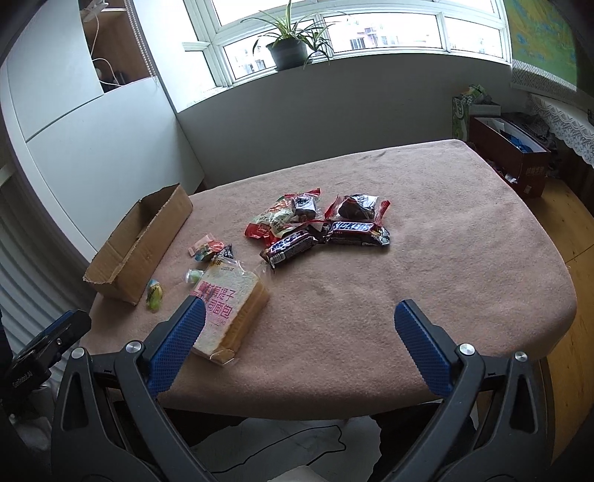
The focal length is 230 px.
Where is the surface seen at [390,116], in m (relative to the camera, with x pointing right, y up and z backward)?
(0.359, 0.458, -0.755)

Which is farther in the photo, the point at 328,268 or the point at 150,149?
the point at 150,149

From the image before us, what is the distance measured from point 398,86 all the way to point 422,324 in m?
0.896

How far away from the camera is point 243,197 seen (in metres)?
0.432

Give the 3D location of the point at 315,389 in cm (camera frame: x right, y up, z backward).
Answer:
(1.5, -13.5, -16.4)

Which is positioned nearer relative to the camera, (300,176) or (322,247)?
(322,247)

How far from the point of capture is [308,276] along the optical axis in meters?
0.258

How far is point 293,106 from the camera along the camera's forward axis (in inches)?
29.72

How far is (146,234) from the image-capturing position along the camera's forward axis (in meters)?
0.324

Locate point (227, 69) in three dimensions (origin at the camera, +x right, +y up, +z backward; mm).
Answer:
(-481, 1118, -1201)

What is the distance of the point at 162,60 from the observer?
0.620 m

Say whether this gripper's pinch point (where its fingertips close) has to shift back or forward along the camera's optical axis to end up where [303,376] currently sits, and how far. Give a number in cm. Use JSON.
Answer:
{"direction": "forward", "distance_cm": 4.7}

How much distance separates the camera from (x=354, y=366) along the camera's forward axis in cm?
17.1

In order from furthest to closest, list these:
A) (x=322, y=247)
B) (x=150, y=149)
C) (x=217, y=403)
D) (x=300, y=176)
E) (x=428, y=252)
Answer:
(x=150, y=149) > (x=300, y=176) > (x=322, y=247) > (x=428, y=252) > (x=217, y=403)

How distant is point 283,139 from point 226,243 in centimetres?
63.7

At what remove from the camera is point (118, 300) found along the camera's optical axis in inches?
12.44

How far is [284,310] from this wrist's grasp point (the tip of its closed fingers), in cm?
11.4

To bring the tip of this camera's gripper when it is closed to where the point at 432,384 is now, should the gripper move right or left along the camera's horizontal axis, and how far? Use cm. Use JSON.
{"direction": "right", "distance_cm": 4.9}

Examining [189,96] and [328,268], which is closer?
[328,268]

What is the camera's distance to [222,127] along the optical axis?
2.658 ft

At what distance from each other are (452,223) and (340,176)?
0.689 ft

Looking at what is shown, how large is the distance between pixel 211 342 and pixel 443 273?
24.3 cm

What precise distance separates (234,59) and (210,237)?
1.493 m

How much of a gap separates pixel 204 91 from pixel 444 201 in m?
1.378

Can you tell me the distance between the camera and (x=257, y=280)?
0.745ft

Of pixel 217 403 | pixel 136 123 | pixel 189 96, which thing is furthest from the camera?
pixel 189 96

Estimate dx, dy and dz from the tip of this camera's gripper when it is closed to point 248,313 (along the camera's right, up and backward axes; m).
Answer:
(-0.050, -0.044, -0.088)
